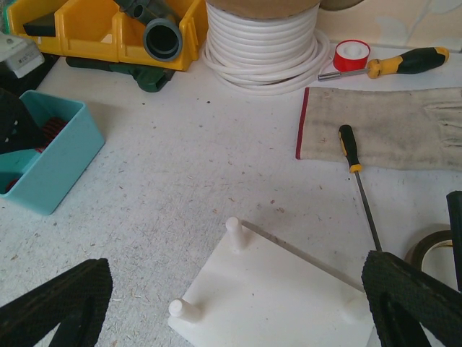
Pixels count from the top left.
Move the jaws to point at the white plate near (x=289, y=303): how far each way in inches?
right 2.2 inches, then down 6.2 inches
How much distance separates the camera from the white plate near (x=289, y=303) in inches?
10.4 inches
